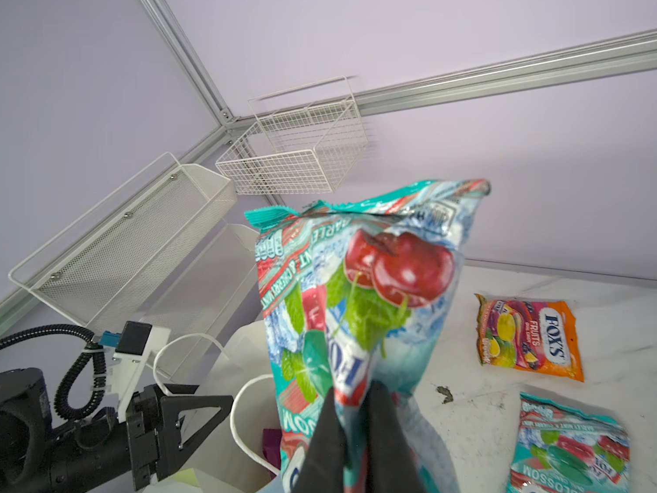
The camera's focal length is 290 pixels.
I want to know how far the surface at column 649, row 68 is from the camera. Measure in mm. From where the picture was taken, the surface at column 649, row 68 is about 308 mm away.
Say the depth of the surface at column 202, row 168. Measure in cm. From the viewpoint of this photo, the surface at column 202, row 168 is 63.1 cm away.
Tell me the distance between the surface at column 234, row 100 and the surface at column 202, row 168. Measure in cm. The direct distance between the surface at column 234, row 100 and the surface at column 202, row 168 works out to 19.2 cm.
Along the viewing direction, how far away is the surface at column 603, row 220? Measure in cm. In camera coordinates, the surface at column 603, row 220 has a depth of 46.0 cm.
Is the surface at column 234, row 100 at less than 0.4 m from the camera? No
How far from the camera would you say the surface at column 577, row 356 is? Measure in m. The surface at column 577, row 356 lies at roughly 0.455 m from the camera.
